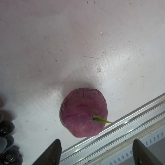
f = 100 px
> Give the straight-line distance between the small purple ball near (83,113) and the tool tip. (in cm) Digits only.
3.1
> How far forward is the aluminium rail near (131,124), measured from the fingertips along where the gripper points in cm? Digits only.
9.1
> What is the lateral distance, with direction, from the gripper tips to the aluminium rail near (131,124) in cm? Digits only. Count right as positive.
+7.3
